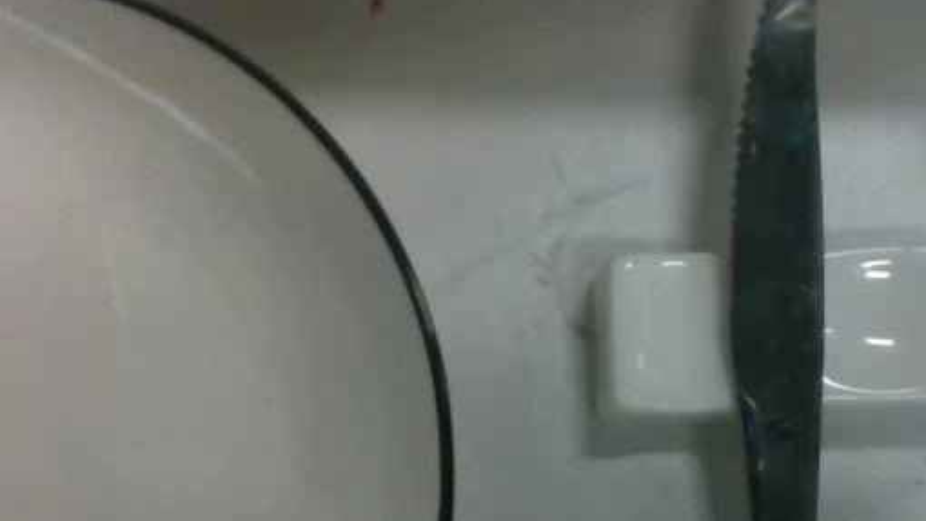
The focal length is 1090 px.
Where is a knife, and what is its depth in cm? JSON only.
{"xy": [779, 356], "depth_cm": 19.6}
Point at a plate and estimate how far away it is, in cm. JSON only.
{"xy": [182, 445], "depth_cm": 20.5}
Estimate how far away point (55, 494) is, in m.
0.203
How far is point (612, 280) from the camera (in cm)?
20.1
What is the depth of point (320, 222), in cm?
20.3
